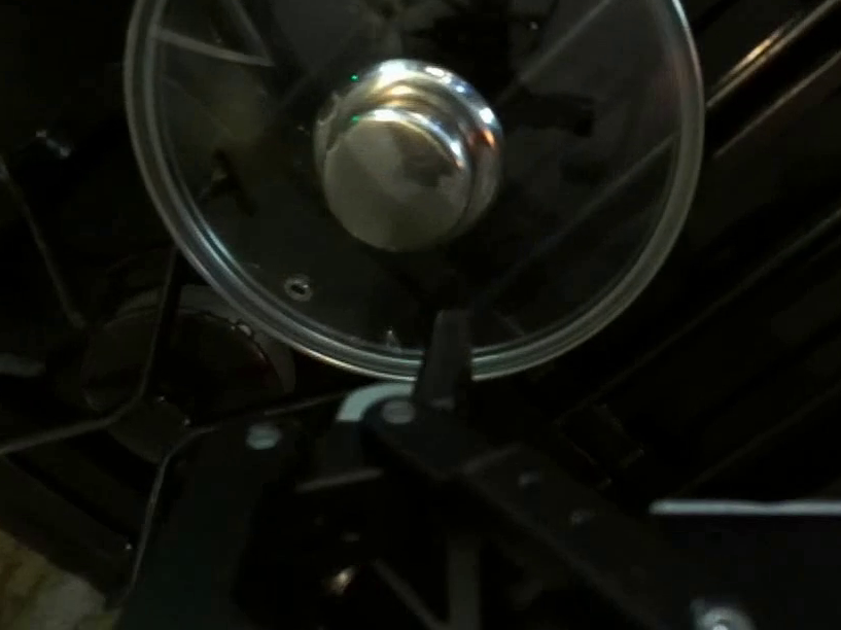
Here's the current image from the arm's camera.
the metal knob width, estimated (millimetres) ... 54
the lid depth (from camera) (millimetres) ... 227
